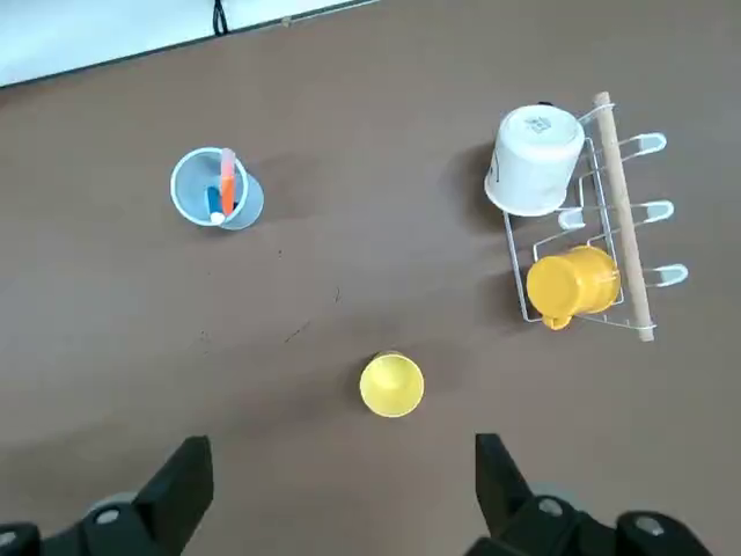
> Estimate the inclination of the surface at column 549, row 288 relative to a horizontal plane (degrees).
53
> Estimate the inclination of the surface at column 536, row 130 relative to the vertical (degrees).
54
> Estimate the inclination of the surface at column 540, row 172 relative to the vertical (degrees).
34
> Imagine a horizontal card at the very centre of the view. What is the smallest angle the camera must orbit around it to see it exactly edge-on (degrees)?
88
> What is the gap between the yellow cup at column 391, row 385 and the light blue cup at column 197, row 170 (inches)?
9.2
